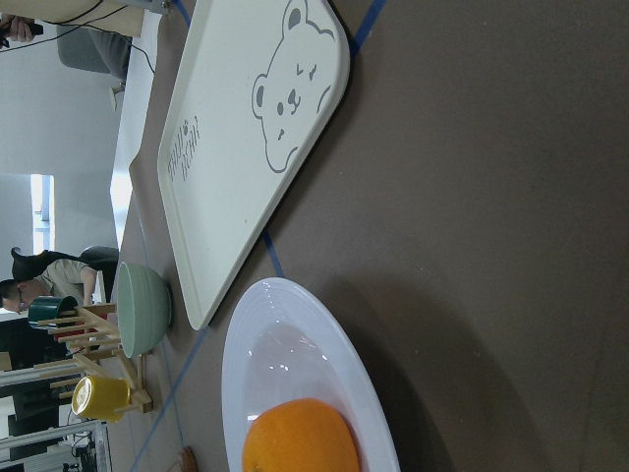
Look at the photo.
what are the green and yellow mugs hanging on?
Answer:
They're on a wooden rack with pegs.
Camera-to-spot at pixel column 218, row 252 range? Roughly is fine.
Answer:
18 inches
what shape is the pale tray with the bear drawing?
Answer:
Rectangular with rounded corners
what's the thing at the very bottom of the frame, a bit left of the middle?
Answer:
It's a round orange item that looks like an orange fruit.
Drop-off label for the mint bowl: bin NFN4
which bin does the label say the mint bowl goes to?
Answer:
Bin NFN4
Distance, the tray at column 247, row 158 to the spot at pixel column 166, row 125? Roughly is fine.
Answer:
9 inches
